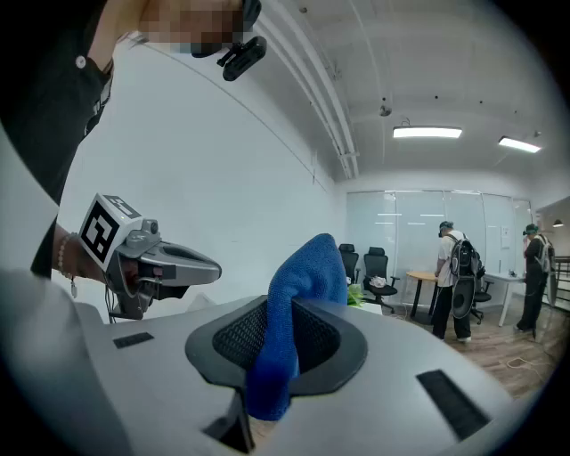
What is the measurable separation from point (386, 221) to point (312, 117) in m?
2.495

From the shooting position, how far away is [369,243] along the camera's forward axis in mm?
2543

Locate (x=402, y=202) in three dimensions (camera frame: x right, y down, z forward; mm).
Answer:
(2424, -545, 2224)

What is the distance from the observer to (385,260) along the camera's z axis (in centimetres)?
222.5

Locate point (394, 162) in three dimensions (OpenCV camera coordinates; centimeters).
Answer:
(243.2, -147.6, 231.3)

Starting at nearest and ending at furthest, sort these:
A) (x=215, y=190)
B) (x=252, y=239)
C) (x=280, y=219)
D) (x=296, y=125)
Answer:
1. (x=215, y=190)
2. (x=252, y=239)
3. (x=280, y=219)
4. (x=296, y=125)

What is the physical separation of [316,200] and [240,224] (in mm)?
1469

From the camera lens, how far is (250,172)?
1.004 metres

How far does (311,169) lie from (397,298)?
2997 mm

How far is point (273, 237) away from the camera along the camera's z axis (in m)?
1.255

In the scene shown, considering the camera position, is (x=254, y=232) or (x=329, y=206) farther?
(x=329, y=206)

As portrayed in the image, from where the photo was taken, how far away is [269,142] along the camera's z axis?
1162 mm

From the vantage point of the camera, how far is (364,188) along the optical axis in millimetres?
2690

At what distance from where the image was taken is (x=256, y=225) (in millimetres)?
1074

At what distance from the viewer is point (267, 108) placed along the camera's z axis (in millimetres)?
1102

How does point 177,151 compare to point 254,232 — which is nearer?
point 177,151

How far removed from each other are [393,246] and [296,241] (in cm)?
216.2

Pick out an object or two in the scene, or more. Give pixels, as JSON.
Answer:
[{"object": "blue terry cloth", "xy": [303, 286]}]
